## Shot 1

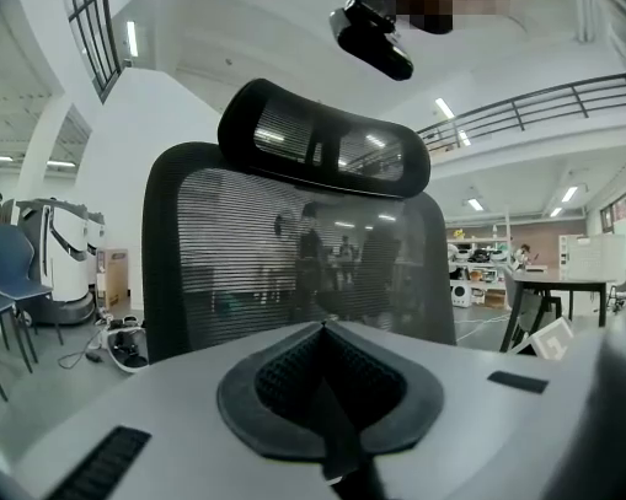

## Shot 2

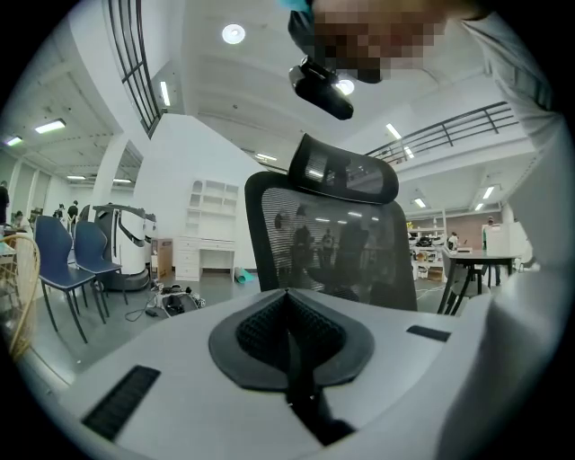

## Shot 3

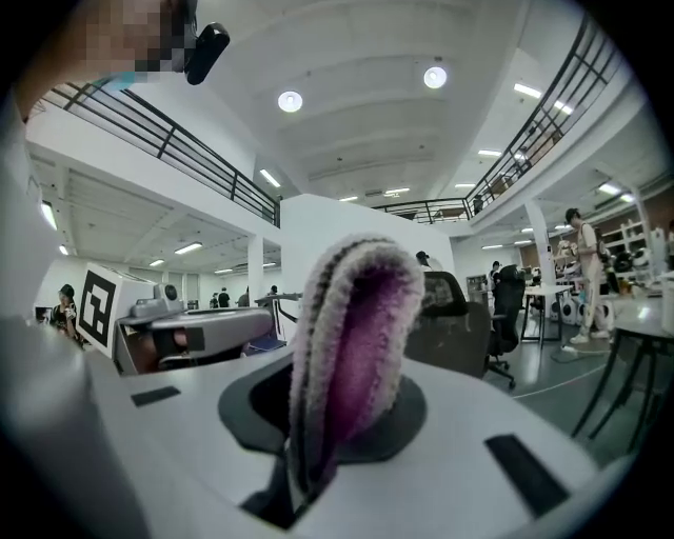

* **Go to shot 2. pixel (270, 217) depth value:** 27.8cm
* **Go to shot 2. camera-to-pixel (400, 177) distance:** 270.8cm
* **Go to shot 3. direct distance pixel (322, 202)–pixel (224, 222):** 224.7cm
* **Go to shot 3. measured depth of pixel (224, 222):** 236.2cm
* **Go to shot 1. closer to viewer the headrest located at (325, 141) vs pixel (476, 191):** the headrest located at (325, 141)
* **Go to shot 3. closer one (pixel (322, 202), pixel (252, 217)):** pixel (252, 217)
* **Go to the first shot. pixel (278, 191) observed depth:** 25.3cm
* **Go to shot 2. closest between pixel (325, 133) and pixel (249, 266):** pixel (249, 266)
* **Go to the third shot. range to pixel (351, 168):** 589.3cm
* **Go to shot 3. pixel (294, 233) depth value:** 381.3cm
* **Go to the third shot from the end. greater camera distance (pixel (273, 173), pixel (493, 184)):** pixel (493, 184)
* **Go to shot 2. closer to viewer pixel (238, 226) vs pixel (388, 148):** pixel (238, 226)
